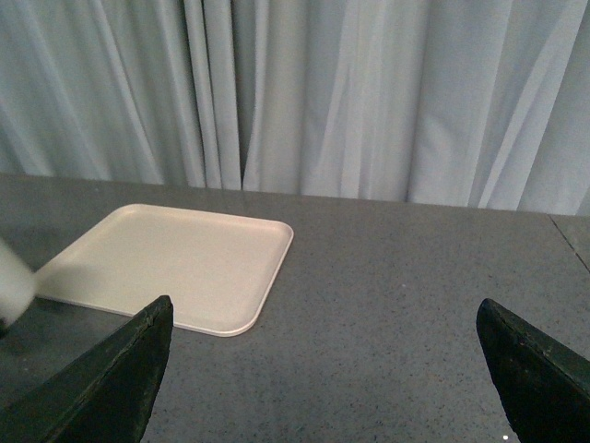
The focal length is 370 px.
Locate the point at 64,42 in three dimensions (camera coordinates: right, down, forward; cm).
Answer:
(-39.6, -31.3, 62.3)

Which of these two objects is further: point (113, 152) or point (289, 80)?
point (113, 152)

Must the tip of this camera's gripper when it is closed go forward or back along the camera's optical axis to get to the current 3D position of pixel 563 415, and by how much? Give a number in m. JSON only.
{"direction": "back", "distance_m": 0.029}

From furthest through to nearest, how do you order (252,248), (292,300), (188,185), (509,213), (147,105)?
(188,185) > (147,105) > (509,213) > (252,248) > (292,300)

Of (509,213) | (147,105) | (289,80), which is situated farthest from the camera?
(147,105)

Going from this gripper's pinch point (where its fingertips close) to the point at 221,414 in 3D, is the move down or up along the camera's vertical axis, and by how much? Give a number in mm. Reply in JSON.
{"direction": "down", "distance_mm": 147}

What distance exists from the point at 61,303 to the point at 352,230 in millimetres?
412

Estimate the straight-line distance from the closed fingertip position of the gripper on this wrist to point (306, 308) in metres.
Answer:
0.345

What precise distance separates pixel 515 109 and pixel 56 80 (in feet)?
2.443

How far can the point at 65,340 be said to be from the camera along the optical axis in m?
0.403

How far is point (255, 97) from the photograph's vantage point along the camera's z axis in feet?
1.920

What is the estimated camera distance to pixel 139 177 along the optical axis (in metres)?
0.745

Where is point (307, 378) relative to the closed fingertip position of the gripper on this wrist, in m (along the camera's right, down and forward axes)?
(0.004, 0.126, 0.255)

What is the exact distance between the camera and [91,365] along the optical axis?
71 mm

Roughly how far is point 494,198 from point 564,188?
9.9 centimetres

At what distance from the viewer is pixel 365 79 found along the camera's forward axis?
541mm

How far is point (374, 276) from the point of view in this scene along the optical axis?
48.4 centimetres

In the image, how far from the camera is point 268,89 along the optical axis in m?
0.586

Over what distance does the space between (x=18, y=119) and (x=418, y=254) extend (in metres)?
0.786

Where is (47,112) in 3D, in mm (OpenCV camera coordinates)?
(-479, -219, 701)

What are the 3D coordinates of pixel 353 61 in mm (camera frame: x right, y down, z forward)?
(82, -231, 513)

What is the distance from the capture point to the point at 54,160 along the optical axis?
0.772 metres

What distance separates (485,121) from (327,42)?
0.250 metres

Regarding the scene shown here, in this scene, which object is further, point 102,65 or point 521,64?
point 102,65

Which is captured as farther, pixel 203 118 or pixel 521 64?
pixel 203 118

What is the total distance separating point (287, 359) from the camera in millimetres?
376

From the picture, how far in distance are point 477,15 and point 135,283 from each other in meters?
0.554
